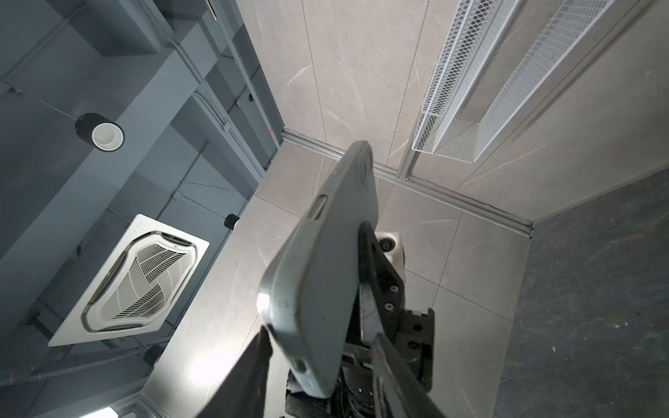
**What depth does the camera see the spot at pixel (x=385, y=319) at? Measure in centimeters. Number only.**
16.4

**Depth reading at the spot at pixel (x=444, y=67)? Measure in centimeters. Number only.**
44.5

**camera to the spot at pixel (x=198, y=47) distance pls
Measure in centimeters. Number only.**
198.2

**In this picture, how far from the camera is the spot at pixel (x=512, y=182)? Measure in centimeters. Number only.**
65.2

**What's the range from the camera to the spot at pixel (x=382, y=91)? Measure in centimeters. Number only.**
59.5

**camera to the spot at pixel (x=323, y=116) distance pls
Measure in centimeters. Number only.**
79.6

